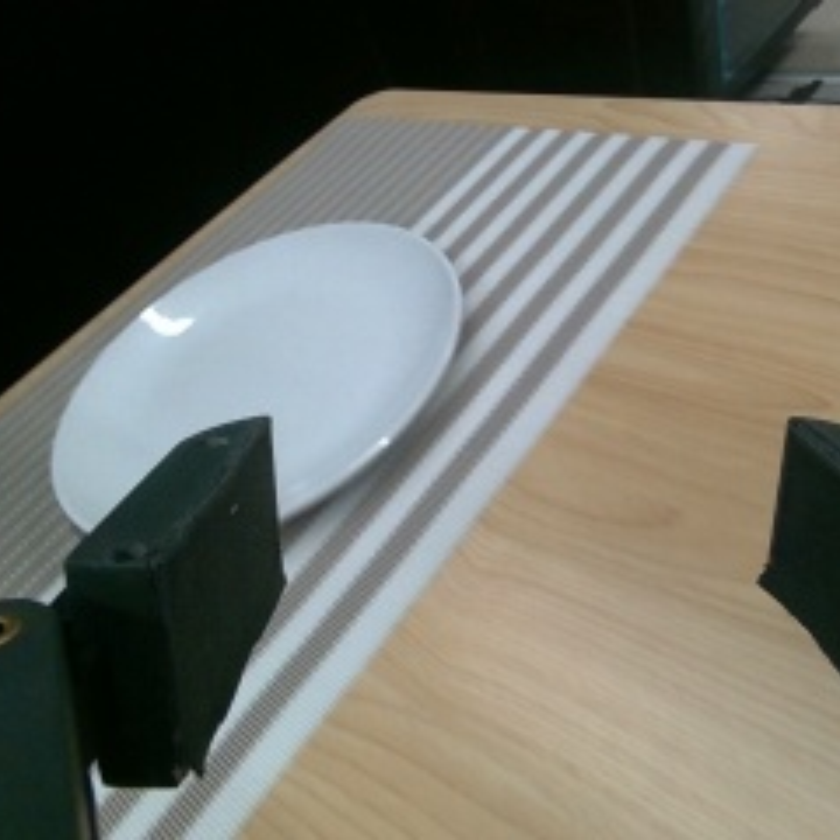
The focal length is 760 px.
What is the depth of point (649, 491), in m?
0.255
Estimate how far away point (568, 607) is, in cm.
23.7
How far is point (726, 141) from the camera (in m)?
0.380
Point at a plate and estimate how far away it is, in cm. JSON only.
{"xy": [302, 334], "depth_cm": 38.1}
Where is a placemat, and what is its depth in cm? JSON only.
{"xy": [561, 215], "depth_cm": 38.0}
